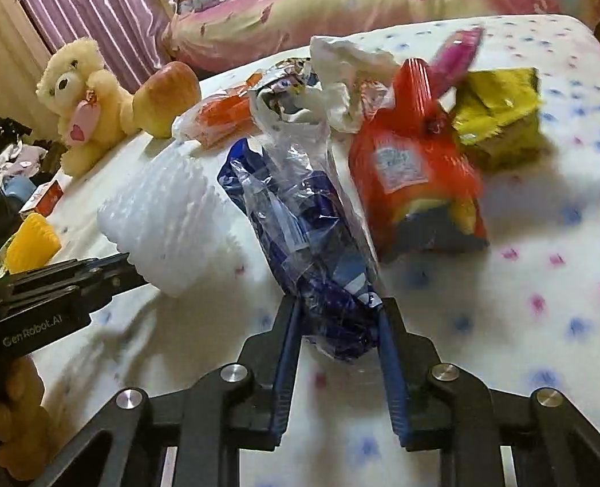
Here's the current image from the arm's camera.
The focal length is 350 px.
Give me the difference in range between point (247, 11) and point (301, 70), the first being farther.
Approximately 30.3 inches
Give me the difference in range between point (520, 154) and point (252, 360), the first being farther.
Approximately 2.3 inches
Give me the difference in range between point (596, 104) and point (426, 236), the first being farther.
Approximately 1.1 inches
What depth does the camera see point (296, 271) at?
Approximately 4.2 inches
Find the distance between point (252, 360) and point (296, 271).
Approximately 1.2 inches
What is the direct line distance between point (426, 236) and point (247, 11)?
Approximately 47.5 inches
